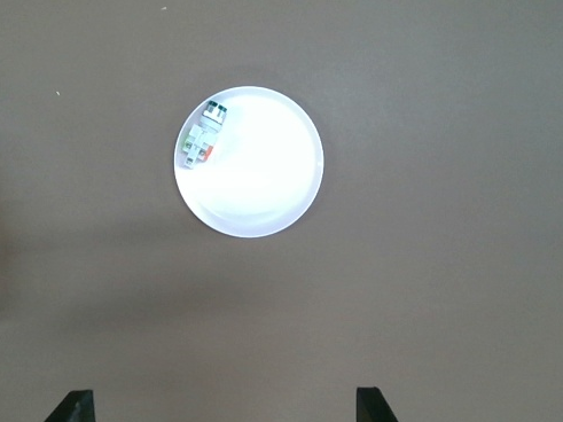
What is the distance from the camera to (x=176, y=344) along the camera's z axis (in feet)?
1.937

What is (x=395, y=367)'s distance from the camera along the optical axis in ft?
2.015

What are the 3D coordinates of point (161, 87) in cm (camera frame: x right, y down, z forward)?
(-15.0, -15.3, 55.1)

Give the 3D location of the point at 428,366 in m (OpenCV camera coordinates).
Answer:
(0.204, 0.217, 0.617)

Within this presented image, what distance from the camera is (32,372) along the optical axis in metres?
0.582

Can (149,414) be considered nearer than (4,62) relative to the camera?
No

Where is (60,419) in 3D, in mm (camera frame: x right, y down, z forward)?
(-64, 60, 121)

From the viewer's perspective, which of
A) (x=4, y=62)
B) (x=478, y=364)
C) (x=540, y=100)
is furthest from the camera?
(x=478, y=364)

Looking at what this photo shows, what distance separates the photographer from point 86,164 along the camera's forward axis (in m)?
0.555

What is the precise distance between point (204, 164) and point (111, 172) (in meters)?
0.120

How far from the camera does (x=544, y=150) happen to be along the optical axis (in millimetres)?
591

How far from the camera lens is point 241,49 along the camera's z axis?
552mm

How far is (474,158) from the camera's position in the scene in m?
0.586

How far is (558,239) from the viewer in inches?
23.86

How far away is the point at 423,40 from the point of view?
0.565 m

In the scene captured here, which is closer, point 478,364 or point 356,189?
point 356,189

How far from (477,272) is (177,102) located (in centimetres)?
45.2

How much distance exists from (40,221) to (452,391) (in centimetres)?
60.9

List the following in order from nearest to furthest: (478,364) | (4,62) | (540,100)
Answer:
(4,62), (540,100), (478,364)

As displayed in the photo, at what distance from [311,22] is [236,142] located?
0.171m

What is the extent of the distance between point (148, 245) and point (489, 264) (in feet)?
1.488

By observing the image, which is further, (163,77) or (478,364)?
(478,364)

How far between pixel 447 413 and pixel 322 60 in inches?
20.21
